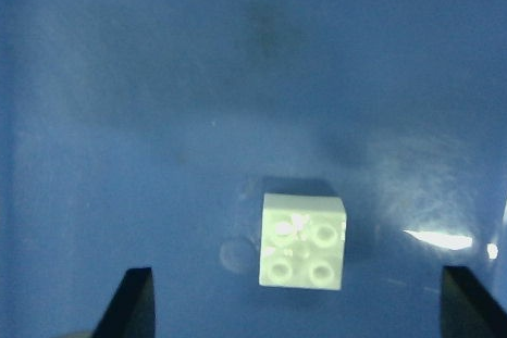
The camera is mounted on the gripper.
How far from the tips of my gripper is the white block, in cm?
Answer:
6.3 cm
